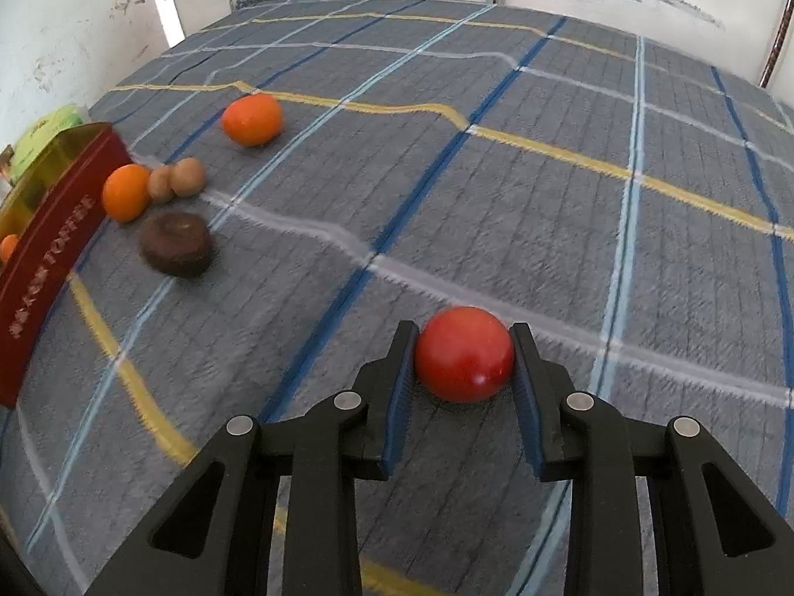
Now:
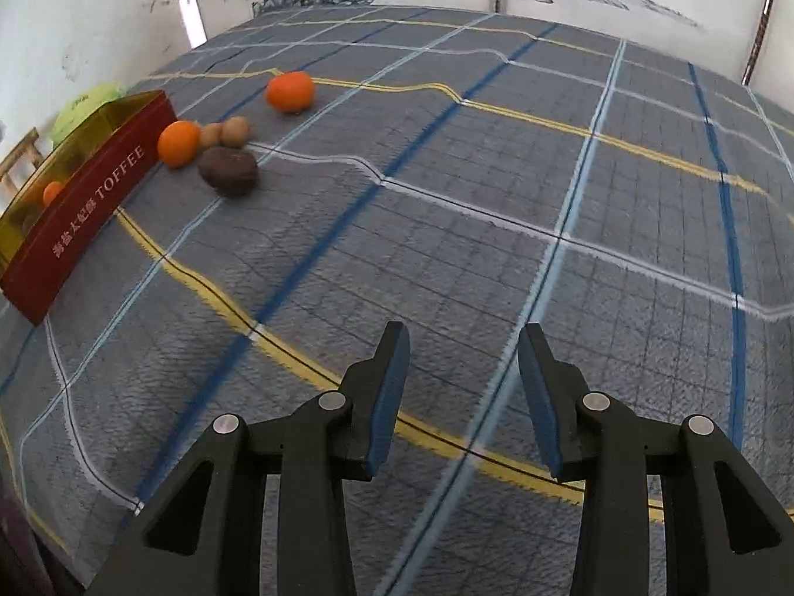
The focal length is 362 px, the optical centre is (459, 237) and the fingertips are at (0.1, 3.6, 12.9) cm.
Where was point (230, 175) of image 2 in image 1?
[173, 257]
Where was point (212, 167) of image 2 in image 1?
[151, 245]
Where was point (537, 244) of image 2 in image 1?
[581, 362]
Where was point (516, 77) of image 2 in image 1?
[530, 90]
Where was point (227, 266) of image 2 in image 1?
[183, 405]
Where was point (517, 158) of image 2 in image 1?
[545, 219]
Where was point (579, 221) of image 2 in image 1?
[629, 317]
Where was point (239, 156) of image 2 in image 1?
[185, 226]
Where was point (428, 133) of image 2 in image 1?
[428, 180]
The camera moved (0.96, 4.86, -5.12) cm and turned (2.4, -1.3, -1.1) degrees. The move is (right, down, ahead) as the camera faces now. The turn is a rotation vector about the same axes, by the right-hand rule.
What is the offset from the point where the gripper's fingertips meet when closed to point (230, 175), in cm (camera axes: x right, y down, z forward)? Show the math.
Same point in image 1: (173, 257)
Lens distortion: too large to triangulate
Depth by eye ≈ 18.1 cm
Right of the camera ≈ -13.6 cm
Down from the camera ≈ -3.6 cm
From the fingertips = (right, down, depth) − fingertips = (-13.6, -3.6, 18.1) − (0.1, 3.6, 12.9) = (-13.7, -7.2, 5.2) cm
Between the fingers? no
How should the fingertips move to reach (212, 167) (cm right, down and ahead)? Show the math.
Same point in image 1: (151, 245)
Lens distortion: too large to triangulate
Depth by eye ≈ 17.9 cm
Right of the camera ≈ -14.9 cm
Down from the camera ≈ -4.2 cm
From the fingertips = (right, down, depth) − fingertips = (-14.9, -4.2, 17.9) − (0.1, 3.6, 12.9) = (-15.0, -7.8, 5.0) cm
Between the fingers? no
